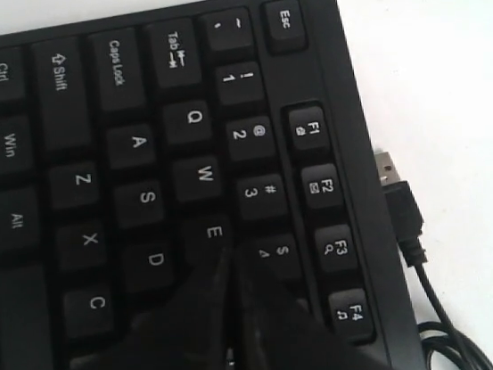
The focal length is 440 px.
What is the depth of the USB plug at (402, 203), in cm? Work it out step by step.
True size ≈ 4.1 cm
Edge pixels: (387, 152), (420, 264)
Apparent size = sqrt((420 - 387)^2 + (264 - 152)^2) = 117 px
Depth = focal length * true size / apparent size = 440 * 4.1 / 117 = 15.4 cm
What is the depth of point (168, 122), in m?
0.14
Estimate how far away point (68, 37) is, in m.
0.15
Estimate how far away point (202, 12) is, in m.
0.15
